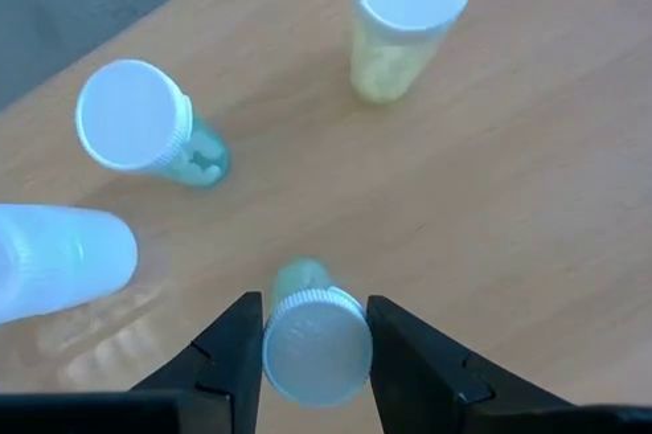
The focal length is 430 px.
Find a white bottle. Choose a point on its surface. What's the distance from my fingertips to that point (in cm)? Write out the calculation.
Where the fingertips would meet: pixel (321, 317), depth ≈ 11.0 cm
White bottle: pixel (17, 260), depth ≈ 10.7 cm
Forward = object depth − fingertip depth = 10.7 − 11.0 = -0.3 cm
Right of the fingertips ≈ -7.6 cm
Down from the fingertips ≈ -1.5 cm
Straight-line distance = √(forward² + right² + down²) = √((-0.3)² + (-7.6)² + (-1.5)²) = 7.8 cm
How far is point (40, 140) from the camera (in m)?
0.168
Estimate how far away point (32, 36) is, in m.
1.181
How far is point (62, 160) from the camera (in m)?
0.167
